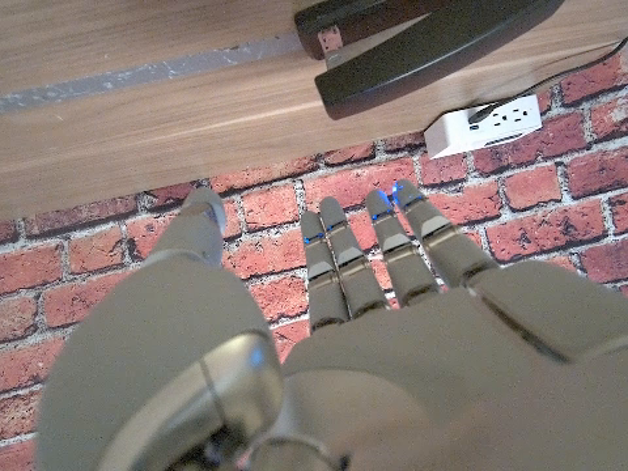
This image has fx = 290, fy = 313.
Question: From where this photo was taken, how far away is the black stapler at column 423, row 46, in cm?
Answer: 17.0 cm.

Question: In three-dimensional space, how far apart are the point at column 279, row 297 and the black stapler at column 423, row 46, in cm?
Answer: 38.1 cm.

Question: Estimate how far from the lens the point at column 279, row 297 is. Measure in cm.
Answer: 47.5 cm.

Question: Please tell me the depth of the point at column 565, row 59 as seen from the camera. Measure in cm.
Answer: 33.7 cm.

